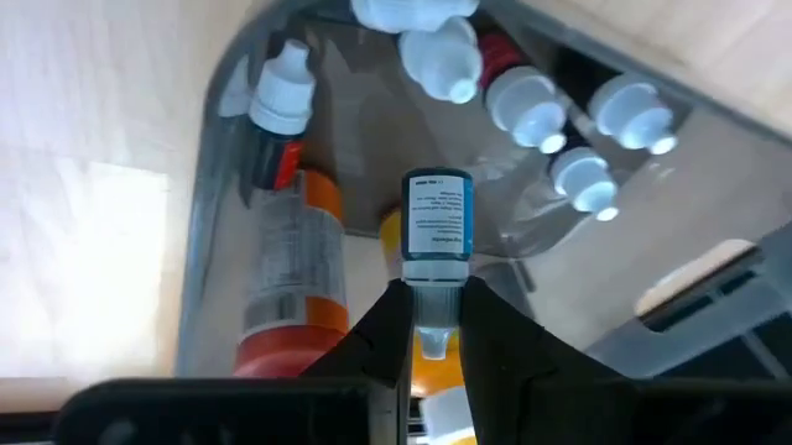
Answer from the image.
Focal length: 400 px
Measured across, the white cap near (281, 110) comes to 1.5cm.
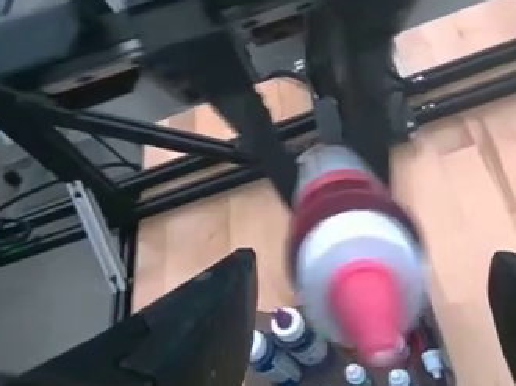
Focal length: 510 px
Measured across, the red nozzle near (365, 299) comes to 1.3cm.
